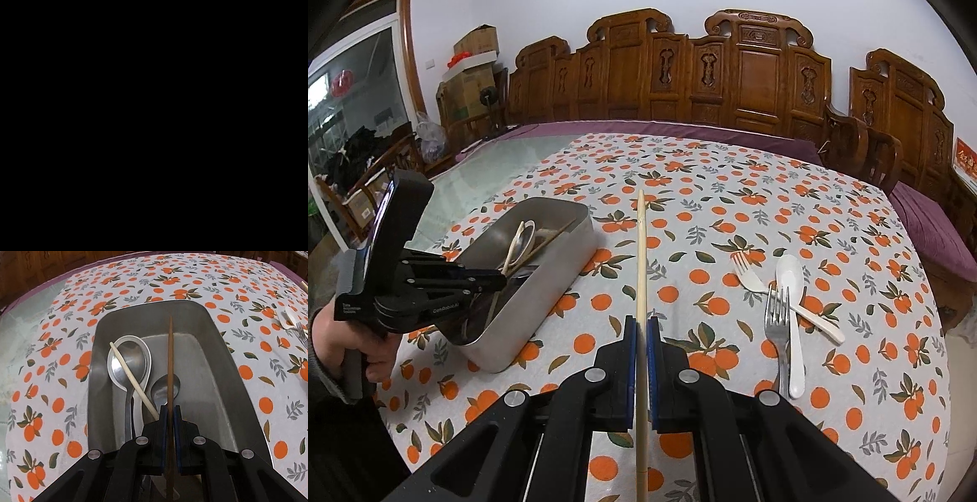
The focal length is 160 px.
### Figure out the depth difference between the surface at x=74, y=298 and the closer dark wooden chopstick seen at x=170, y=361
Report lengths in mm.
by 157 millimeters

### Please report the distance between the lens and the pale chopstick seen at x=133, y=377. Report lengths in mm.
150 millimeters, roughly.

### Along the viewing direction, how far away is the metal tray seen at x=223, y=361, in mm?
133 millimeters or so.

